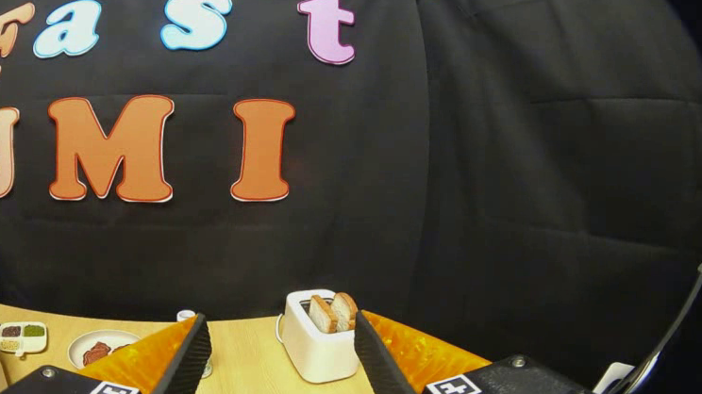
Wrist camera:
* **the spot at (437, 324) depth value:** 82.7 centimeters
* **which farther the spot at (135, 307) or the spot at (97, 72):** The spot at (135, 307)
* **shallower of the spot at (275, 48) and the spot at (283, 381):** The spot at (283, 381)
* **the spot at (473, 219) z-depth:** 78.0 centimeters
